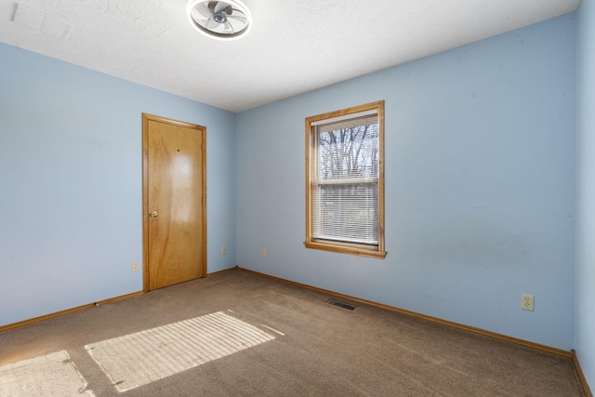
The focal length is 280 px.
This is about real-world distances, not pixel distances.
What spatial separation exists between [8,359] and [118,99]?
267 cm

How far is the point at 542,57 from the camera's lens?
2.20 metres

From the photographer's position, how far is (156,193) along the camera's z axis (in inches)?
146

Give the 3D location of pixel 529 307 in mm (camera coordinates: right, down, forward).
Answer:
(1863, 874, 2238)

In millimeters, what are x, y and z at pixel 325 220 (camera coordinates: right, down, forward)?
(371, 292, 3643)

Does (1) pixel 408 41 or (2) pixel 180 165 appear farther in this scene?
(2) pixel 180 165

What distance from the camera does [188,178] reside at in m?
4.04

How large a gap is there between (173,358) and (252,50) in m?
2.72

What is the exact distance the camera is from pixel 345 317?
9.20 ft

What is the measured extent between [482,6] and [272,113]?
9.01 ft

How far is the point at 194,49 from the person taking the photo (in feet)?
8.64

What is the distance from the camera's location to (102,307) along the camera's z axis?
10.1ft

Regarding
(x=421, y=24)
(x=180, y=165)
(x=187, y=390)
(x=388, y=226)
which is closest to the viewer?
(x=187, y=390)

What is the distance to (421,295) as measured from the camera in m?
2.78

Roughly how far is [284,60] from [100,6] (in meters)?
1.54

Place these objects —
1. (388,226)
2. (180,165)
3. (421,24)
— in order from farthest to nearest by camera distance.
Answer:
(180,165) → (388,226) → (421,24)

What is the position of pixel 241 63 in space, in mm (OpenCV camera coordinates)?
(-591, -1417, 2930)

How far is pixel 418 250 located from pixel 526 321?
959 mm

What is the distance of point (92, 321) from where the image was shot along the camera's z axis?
2723 mm

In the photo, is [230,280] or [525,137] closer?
[525,137]

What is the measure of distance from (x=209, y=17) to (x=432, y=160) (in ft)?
7.56

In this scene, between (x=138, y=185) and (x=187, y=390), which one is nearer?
(x=187, y=390)

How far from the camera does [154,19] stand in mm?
2180
